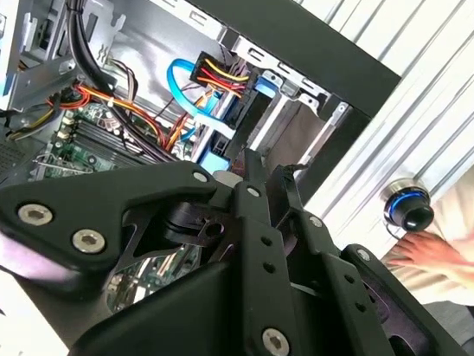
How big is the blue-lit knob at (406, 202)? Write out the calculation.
Physical size ≈ 7.8 cm
Edges: (404, 177), (410, 232)
Size in pixels = √((410 - 404)² + (232 - 177)²) = 55 px
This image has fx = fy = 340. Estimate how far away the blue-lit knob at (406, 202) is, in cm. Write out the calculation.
Depth = focal length · physical size / size in pixels = 340 · 7.8 / 55 = 48.2 cm
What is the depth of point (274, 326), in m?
0.067
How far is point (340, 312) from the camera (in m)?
0.081
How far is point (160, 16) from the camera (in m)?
0.380
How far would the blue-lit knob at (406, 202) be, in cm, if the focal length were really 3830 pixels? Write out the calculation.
Depth = focal length · physical size / size in pixels = 3830 · 7.8 / 55 = 543.2 cm
